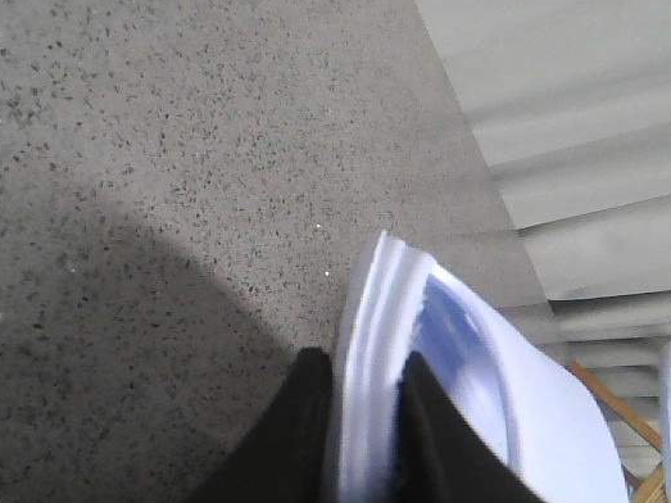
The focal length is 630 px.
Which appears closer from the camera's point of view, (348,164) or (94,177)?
(94,177)

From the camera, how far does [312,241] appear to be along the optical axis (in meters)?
0.353

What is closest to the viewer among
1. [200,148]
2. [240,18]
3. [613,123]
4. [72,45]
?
[72,45]

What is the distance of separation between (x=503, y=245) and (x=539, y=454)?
2.097ft

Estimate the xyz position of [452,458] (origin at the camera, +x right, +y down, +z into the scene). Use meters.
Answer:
(0.015, 0.026, 0.080)

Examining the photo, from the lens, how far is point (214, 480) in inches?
2.95

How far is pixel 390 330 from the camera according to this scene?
0.105 m

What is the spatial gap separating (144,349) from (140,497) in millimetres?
50

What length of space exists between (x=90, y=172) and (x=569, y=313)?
3.050ft

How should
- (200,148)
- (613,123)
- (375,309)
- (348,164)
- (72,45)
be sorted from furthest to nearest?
(613,123)
(348,164)
(200,148)
(72,45)
(375,309)

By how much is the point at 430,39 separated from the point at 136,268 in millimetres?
458

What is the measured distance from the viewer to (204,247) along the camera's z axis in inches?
10.75

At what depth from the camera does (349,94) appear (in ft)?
1.382

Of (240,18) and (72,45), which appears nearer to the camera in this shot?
(72,45)

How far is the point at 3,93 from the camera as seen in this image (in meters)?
0.199

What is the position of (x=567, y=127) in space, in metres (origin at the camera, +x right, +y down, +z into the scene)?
(0.255, -0.136, 0.681)

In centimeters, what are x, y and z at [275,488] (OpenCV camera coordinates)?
(-0.7, 2.6, 7.3)

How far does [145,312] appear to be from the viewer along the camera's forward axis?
23.9 cm

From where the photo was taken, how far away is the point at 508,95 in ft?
2.240

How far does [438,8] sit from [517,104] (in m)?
0.156

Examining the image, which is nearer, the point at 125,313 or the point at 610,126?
the point at 125,313

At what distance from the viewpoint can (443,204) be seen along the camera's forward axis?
0.571 meters

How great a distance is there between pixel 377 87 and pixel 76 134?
0.287 metres
